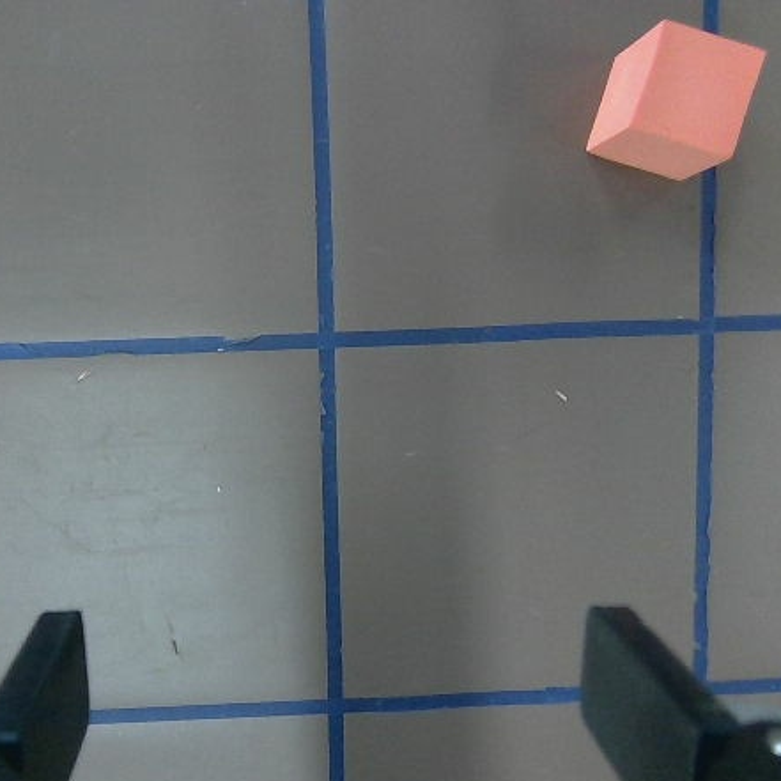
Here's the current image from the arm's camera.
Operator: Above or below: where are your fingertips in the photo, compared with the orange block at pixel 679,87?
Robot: below
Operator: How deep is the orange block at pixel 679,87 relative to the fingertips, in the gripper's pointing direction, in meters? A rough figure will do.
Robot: 0.34 meters
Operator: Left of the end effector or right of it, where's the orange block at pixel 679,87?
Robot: right
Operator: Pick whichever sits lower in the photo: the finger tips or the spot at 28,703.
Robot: the spot at 28,703
